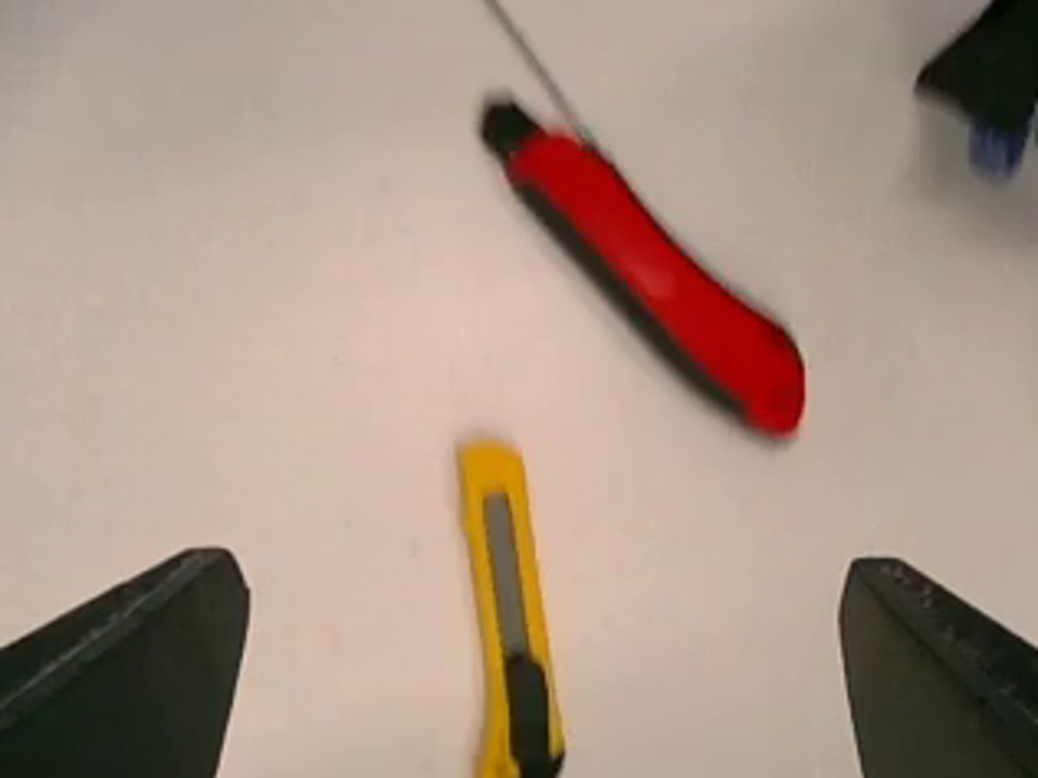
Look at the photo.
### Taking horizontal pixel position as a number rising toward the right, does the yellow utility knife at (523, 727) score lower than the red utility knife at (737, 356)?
yes

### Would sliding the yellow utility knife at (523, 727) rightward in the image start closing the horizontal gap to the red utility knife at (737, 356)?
yes

